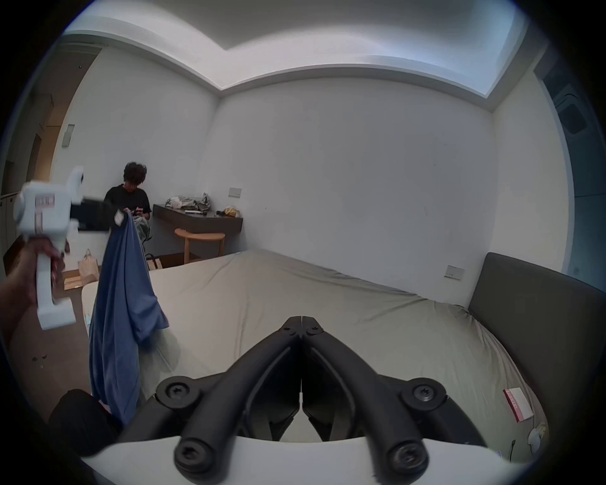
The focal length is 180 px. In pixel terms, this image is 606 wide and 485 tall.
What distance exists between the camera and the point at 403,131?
3.727 ft

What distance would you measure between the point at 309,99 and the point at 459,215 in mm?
1705

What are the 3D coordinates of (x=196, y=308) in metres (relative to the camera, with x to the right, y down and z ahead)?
(-0.423, 0.259, 0.602)

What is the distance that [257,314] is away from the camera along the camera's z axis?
0.685 metres

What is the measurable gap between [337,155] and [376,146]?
333mm

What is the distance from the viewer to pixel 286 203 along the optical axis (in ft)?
5.170

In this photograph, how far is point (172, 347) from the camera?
37.7cm

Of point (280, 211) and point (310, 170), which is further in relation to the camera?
point (280, 211)

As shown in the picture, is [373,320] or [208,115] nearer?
[373,320]

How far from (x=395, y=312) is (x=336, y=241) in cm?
72.9

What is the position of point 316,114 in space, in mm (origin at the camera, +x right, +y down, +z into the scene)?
(123, -1190, 1391)

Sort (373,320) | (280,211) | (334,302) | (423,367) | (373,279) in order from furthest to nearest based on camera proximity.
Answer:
1. (280,211)
2. (373,279)
3. (334,302)
4. (373,320)
5. (423,367)

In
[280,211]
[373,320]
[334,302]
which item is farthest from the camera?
[280,211]

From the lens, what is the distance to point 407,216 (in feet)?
3.980

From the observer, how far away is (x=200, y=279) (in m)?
0.830

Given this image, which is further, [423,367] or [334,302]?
[334,302]

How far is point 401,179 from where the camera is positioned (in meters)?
1.200

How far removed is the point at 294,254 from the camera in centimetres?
159.4

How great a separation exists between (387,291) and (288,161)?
1.384m

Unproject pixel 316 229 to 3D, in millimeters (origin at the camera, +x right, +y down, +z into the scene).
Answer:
(108, -109, 1495)

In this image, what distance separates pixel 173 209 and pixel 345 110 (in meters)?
1.844

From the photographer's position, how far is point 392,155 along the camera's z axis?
120.3 centimetres

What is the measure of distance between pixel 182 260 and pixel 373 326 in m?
2.394
